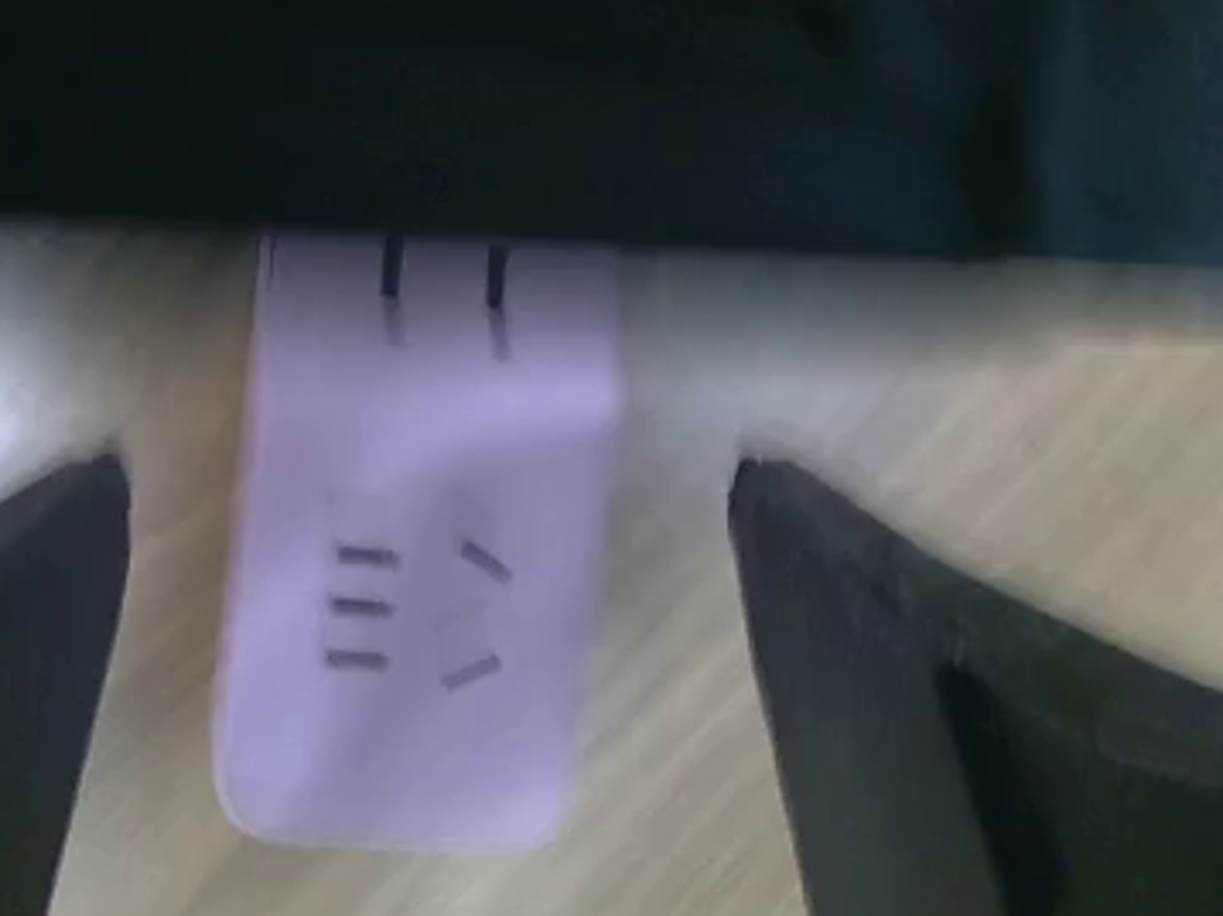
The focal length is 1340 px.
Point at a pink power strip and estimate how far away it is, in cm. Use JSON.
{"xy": [432, 394], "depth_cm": 16.4}
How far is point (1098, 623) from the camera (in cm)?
21.0
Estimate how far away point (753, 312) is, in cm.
19.7
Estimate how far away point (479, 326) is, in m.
0.164
